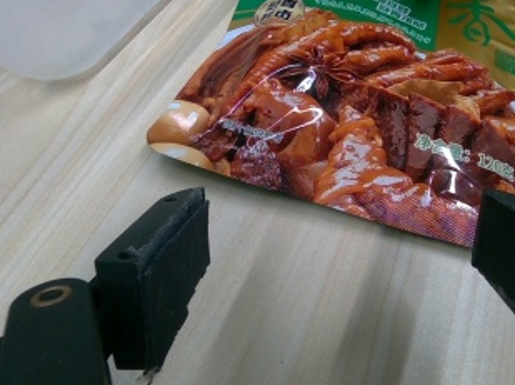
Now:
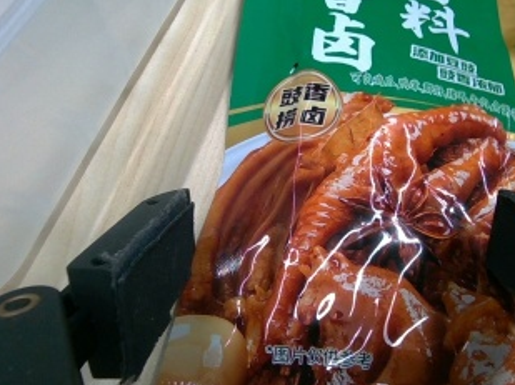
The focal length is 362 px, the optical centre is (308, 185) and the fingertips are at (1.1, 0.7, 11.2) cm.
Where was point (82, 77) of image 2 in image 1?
out of view
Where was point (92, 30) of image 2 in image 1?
out of view
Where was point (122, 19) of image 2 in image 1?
out of view
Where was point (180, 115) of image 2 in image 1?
[205, 12]
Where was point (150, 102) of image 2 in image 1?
[187, 2]
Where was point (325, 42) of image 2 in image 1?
out of view
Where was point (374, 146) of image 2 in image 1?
[316, 34]
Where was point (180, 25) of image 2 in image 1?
out of view
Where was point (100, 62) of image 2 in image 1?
out of view
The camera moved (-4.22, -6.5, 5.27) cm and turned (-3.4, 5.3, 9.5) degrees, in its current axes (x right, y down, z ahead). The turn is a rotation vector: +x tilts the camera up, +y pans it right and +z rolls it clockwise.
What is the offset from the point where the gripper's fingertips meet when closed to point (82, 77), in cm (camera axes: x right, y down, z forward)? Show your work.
Same point in image 1: out of view, so can't triangulate
Estimated depth ≈ 12.2 cm
Right of the camera = (x − centre x) × depth ÷ focal length = (82 − 308) × 12.2 ÷ 362 = -7.6 cm
Down from the camera = (y − centre y) × depth ÷ focal length = (77 − 185) × 12.2 ÷ 362 = -3.6 cm
Offset = (right, down, depth) − fingertips = (-7.6, -3.6, 12.2) − (1.1, 0.7, 11.2) = (-8.7, -4.3, 1.0) cm
Would closing now pinch that exact spot? no
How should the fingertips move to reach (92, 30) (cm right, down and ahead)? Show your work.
Same point in image 1: out of view, so can't triangulate
Estimated depth ≈ 13.2 cm
Right of the camera = (x − centre x) × depth ÷ focal length = (92 − 308) × 13.2 ÷ 362 = -7.9 cm
Down from the camera = (y − centre y) × depth ÷ focal length = (30 − 185) × 13.2 ÷ 362 = -5.7 cm
Offset = (right, down, depth) − fingertips = (-7.9, -5.7, 13.2) − (1.1, 0.7, 11.2) = (-9.0, -6.4, 2.0) cm
Would closing now pinch that exact spot? no
